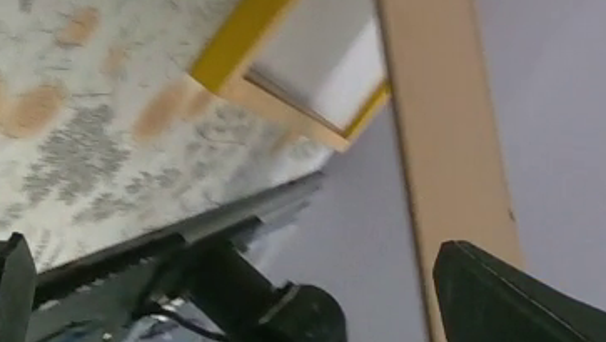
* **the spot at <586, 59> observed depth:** 833mm.
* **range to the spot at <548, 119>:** 855mm.
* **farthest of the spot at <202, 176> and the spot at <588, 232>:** The spot at <588, 232>.
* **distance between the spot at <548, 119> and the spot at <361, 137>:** 225mm.
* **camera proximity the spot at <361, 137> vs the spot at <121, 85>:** The spot at <121, 85>.
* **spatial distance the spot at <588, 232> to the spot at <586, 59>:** 199mm.
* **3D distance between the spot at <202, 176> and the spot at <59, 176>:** 186mm.
